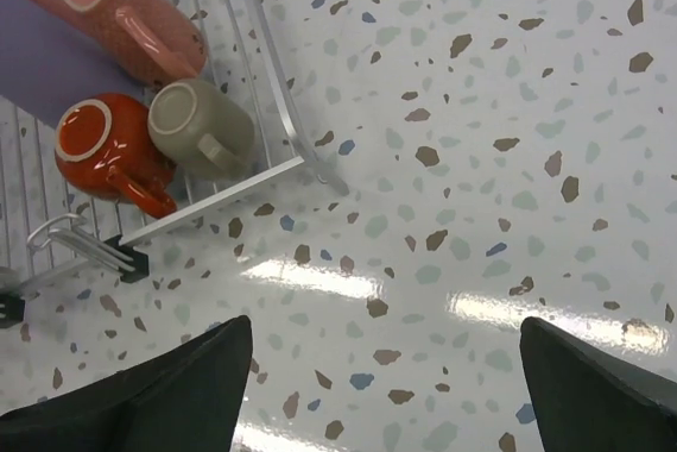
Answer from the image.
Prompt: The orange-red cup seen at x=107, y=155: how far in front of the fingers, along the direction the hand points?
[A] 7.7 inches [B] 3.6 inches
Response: [A]

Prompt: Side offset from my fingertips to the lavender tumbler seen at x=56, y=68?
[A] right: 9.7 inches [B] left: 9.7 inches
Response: [B]

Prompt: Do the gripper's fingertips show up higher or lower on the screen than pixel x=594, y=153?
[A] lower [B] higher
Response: [A]

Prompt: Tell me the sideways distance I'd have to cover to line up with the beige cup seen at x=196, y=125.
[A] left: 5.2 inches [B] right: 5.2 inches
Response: [A]

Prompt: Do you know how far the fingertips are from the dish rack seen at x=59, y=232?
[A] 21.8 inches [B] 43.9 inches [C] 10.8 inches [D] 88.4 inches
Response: [C]

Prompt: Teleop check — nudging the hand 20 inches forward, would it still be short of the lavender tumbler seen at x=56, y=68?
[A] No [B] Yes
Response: [A]

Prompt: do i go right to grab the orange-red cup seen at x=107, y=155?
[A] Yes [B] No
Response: [B]

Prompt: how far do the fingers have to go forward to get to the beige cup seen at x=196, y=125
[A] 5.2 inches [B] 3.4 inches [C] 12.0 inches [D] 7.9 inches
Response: [D]

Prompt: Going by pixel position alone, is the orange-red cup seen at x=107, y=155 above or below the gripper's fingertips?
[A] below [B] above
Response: [B]

